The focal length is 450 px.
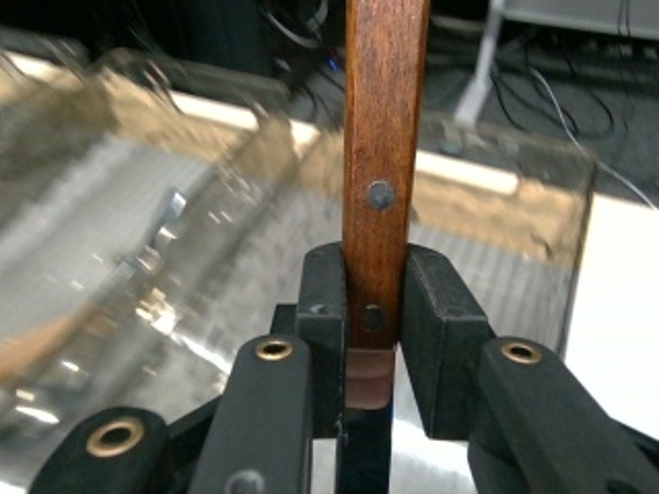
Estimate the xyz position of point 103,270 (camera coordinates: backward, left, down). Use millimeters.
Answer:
(-306, 155, 16)

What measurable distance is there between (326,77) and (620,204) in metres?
1.438

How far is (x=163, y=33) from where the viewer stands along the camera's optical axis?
1372 millimetres

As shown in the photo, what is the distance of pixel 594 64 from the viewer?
1.614 m

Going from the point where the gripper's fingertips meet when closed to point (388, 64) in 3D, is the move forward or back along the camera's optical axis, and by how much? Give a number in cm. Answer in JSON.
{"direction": "back", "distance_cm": 3.5}

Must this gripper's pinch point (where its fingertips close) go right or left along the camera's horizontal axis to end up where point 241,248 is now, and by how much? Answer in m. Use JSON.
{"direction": "left", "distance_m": 0.052}

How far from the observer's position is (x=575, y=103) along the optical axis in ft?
4.875

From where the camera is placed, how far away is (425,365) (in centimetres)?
7.8

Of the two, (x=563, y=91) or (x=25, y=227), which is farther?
(x=563, y=91)

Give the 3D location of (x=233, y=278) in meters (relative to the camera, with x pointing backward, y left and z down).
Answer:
(-0.229, 0.049, 0.016)

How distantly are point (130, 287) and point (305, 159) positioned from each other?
0.117 m

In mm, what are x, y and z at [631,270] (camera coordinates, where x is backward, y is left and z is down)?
(-290, -196, 15)

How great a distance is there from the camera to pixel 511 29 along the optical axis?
1.724m

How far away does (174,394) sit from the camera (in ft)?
0.803

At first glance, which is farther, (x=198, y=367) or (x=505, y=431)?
(x=198, y=367)

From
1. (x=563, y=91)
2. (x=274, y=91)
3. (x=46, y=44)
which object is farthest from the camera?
(x=563, y=91)

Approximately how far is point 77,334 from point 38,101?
0.226m

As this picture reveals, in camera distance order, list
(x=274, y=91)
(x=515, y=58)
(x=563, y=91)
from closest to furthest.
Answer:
1. (x=274, y=91)
2. (x=563, y=91)
3. (x=515, y=58)

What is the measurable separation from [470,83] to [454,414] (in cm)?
169.1

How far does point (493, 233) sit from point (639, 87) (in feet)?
5.343

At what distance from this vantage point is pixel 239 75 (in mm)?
314

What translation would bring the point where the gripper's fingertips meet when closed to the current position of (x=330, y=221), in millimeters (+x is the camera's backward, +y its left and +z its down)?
(-209, 7, -25)

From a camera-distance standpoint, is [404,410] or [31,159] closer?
[404,410]

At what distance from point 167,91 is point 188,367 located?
0.737 feet

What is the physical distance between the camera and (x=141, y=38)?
53.62 inches

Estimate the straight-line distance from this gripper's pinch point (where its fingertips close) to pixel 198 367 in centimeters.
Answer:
16.5

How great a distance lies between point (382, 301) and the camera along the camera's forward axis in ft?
0.301
